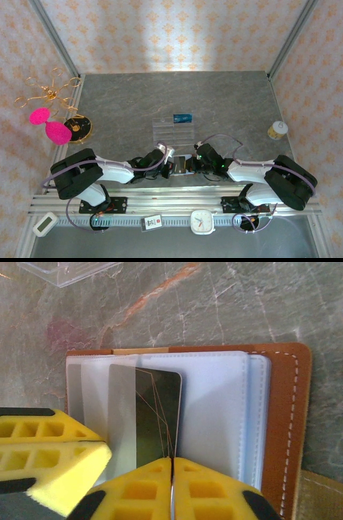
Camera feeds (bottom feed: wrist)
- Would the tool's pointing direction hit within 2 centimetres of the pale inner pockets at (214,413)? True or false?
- False
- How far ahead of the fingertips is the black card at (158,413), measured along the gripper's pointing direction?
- 1.5 centimetres
